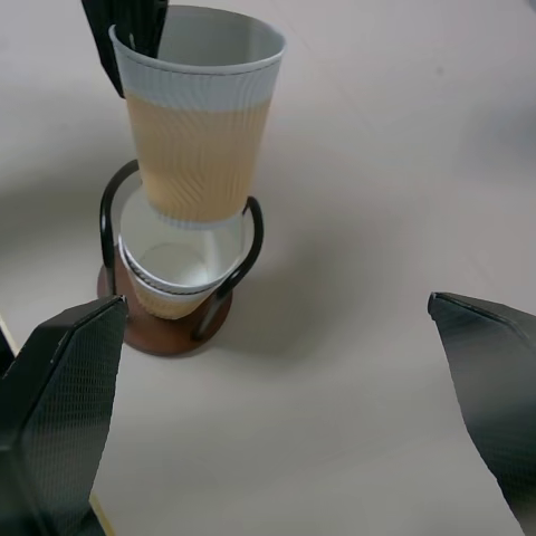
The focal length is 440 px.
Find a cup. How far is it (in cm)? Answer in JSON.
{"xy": [197, 97], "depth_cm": 16.2}
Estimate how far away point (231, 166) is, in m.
0.20
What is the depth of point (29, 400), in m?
0.06
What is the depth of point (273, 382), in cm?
35.3
